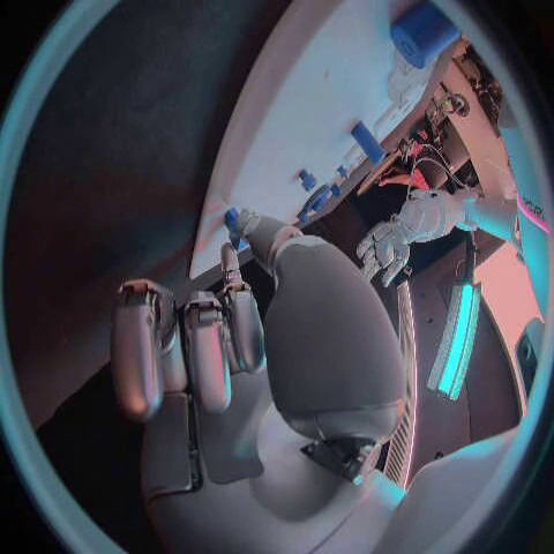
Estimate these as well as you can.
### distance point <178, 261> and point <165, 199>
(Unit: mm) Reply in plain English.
distance from point <178, 261> to point <165, 199> is roughly 70 millimeters

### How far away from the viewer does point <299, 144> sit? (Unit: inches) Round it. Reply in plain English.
The camera sees point <299, 144> at a depth of 3 inches.

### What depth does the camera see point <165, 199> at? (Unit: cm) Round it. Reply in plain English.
The distance between the lens and point <165, 199> is 7 centimeters.

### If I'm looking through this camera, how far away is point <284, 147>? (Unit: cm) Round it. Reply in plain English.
From the lens, point <284, 147> is about 8 centimeters away.

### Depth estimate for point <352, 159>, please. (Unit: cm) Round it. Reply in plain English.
Point <352, 159> sits 22 centimeters from the camera.

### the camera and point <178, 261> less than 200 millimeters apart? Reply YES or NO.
YES

